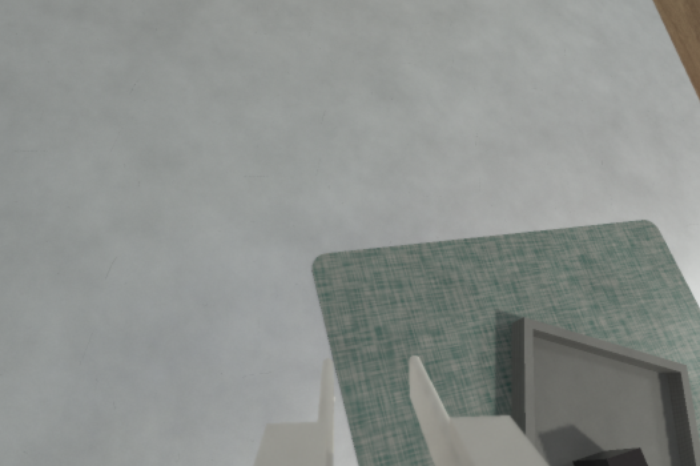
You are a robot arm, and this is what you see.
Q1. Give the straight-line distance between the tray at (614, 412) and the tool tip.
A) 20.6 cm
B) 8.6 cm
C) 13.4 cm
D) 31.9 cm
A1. D

